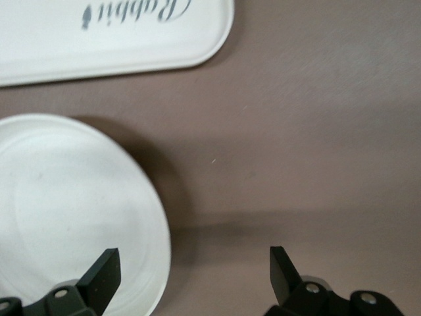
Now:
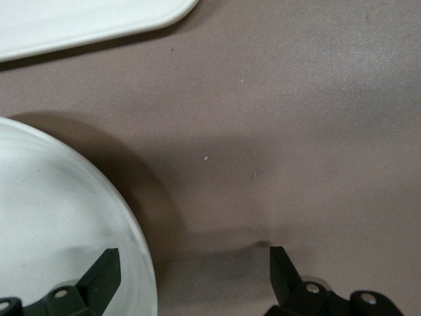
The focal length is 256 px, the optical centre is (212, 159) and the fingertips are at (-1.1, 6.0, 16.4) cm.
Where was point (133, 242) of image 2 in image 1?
[155, 219]
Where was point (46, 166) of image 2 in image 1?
[94, 155]
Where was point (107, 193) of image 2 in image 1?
[139, 180]
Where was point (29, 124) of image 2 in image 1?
[85, 122]
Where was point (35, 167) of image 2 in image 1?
[86, 156]
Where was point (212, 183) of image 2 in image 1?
[217, 179]
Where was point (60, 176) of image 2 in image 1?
[104, 164]
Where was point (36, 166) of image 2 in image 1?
[86, 155]
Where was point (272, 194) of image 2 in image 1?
[264, 191]
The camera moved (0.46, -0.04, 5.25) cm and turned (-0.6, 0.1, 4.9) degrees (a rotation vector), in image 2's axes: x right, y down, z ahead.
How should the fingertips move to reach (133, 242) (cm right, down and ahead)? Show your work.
Match in image 1: (155, 219)
Lens distortion: small
With the camera's turn undone = (155, 219) rotated by (0.6, -0.1, -4.9) degrees = (160, 221)
Disparity in x = 160 - 133 = 27 px
Pixels from centre = 160 - 212 = -52 px
Depth = (focal length · move right - pixels from centre · move ahead) / disparity = (256 · 0.46 - (-52) · 5.25) / 27 = (117.76 - (-273)) / 27 = 390.76 / 27 = 14.5 cm
Right of the camera = (x - centre x) · depth / focal length = (133 - 212) · 14.5 / 256 = -4.5 cm
Down from the camera = (y - centre y) · depth / focal length = (242 - 159) · 14.5 / 256 = 4.7 cm
Offset = (right, down, depth) - fingertips = (-4.5, 4.7, 14.5) - (-1.1, 6.0, 16.4) = (-3.4, -1.3, -1.9) cm
Between the fingers? maybe
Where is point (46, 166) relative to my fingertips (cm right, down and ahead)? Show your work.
Match in image 1: (94, 155)
Lens distortion: small
With the camera's turn undone = (94, 155) rotated by (0.6, -0.1, -4.9) degrees = (93, 162)
Disparity in x = 93 - 46 = 47 px
Pixels from centre = 93 - 212 = -119 px
Depth = (focal length · move right - pixels from centre · move ahead) / disparity = (256 · 0.46 - (-119) · 5.25) / 47 = (117.76 - (-624.75)) / 47 = 742.51 / 47 = 15.8 cm
Right of the camera ≈ -10.4 cm
Down from the camera ≈ 0.4 cm
Offset = (right, down, depth) - fingertips = (-10.4, 0.4, 15.8) - (-1.1, 6.0, 16.4) = (-9.3, -5.6, -0.6) cm
Between the fingers? no
